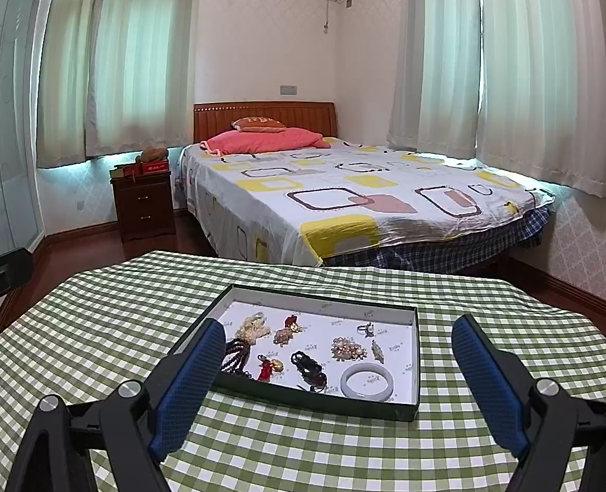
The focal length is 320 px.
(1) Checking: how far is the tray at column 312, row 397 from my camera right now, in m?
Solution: 0.346
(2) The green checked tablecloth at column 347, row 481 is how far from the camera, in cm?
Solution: 26.3
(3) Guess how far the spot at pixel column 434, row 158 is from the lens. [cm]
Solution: 196.4
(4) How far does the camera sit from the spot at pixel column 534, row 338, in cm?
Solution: 43.4
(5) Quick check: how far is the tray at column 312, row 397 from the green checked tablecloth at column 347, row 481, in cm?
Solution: 11.0
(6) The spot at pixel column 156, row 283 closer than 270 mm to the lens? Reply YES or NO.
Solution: NO
